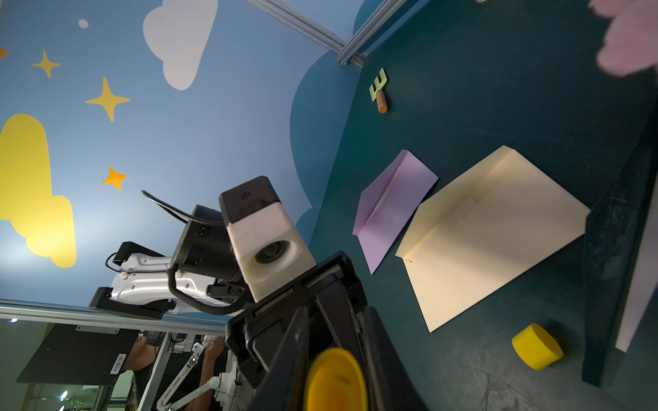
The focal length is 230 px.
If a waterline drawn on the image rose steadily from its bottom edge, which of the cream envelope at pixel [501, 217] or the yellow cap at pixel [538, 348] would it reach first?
The yellow cap

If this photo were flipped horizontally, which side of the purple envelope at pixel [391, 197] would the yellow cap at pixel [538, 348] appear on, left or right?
Left

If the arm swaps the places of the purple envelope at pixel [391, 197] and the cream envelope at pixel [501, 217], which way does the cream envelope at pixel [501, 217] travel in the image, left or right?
Left

